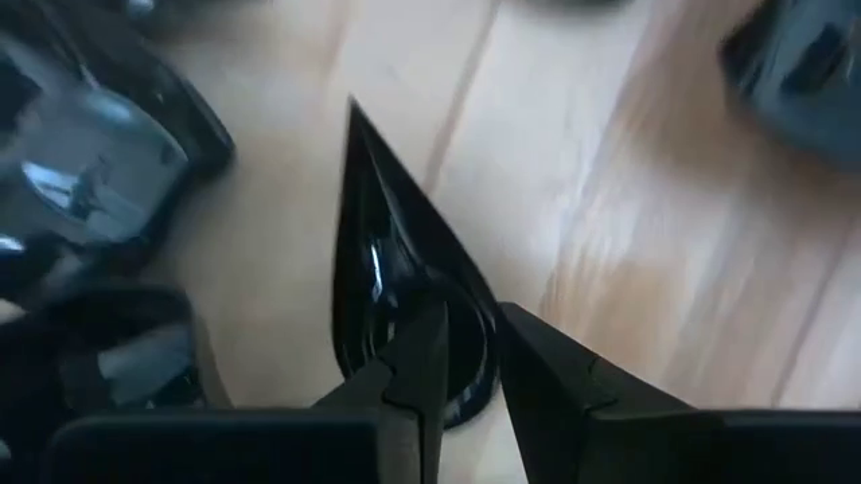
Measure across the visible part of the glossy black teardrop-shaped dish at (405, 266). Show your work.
Physical size ≈ 4.0 cm
Edges: (335, 263), (474, 266)
Size in the image = √((474 − 335)² + (266 − 263)²) = 139 px
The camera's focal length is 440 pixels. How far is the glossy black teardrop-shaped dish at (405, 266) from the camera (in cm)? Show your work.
Distance from the camera = focal length × physical size ÷ size in the image = 440 × 4.0 ÷ 139 = 12.7 cm
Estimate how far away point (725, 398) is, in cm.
13.1
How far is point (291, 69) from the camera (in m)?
0.135
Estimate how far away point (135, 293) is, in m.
0.130
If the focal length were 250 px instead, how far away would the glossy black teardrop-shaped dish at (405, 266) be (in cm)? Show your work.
Distance from the camera = focal length × physical size ÷ size in the image = 250 × 4.0 ÷ 139 = 7.2 cm
